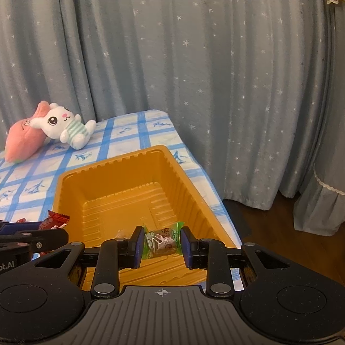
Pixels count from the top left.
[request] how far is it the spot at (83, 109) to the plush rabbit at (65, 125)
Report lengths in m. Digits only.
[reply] 0.253
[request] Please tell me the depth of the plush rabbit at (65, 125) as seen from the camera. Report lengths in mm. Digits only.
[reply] 496
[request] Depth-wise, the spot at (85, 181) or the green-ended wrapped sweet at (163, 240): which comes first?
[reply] green-ended wrapped sweet at (163, 240)
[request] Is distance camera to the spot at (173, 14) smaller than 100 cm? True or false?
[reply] True
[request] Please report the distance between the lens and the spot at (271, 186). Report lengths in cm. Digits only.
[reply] 110.4
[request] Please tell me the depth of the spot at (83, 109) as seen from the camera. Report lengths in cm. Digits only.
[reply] 71.5
